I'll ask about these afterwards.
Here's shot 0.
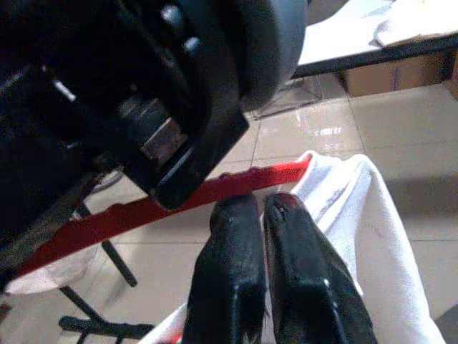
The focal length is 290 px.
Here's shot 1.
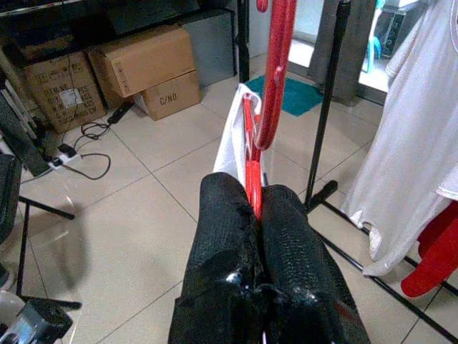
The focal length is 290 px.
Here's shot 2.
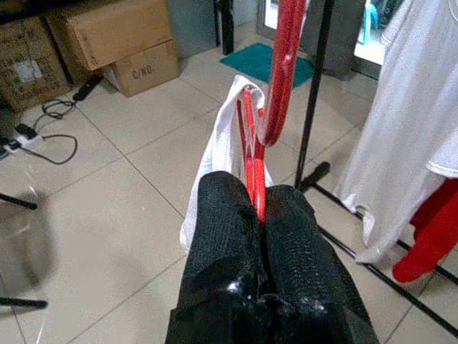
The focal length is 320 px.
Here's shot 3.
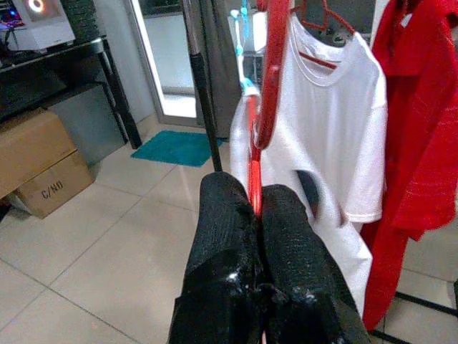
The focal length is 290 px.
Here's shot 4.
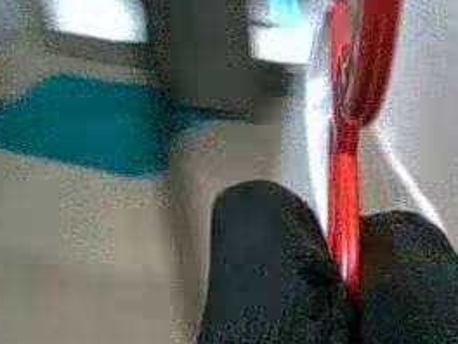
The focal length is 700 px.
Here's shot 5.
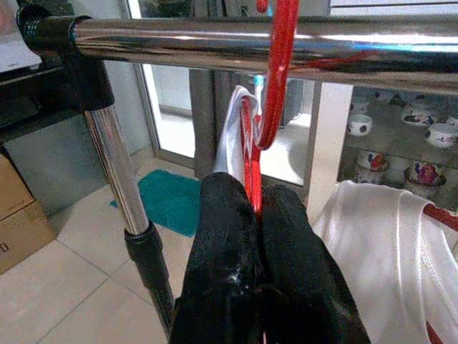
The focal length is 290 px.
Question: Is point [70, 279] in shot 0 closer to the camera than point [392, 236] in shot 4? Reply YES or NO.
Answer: NO.

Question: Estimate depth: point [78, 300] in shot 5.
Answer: About 99.2 centimetres.

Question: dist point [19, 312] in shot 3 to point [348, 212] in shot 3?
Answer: About 116.7 centimetres.

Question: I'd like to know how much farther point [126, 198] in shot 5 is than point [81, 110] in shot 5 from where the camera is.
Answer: About 3.3 centimetres.

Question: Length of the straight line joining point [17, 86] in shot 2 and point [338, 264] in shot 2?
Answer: About 184.7 centimetres.

